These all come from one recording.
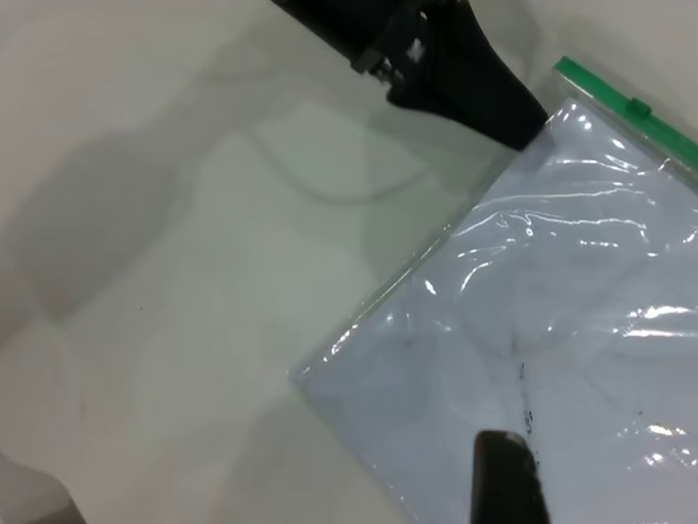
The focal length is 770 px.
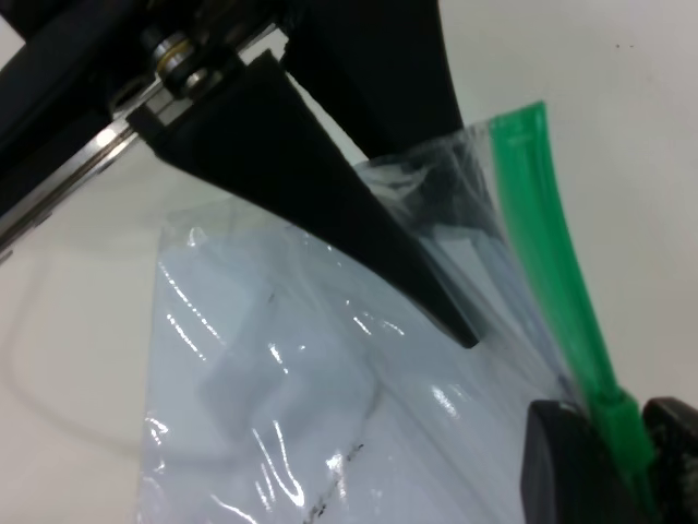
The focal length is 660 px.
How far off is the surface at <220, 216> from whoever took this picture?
about 29cm

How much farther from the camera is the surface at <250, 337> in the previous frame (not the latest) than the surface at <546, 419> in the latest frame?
30cm

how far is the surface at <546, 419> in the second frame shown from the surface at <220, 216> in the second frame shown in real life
about 20cm

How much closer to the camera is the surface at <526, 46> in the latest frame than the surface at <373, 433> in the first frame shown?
6cm

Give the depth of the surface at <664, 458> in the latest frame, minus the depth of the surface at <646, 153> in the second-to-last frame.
-25cm

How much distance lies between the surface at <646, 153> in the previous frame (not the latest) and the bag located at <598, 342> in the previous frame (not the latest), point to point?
about 9cm

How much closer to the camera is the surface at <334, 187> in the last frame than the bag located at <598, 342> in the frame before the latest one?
22cm

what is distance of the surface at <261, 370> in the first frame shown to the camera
about 40cm

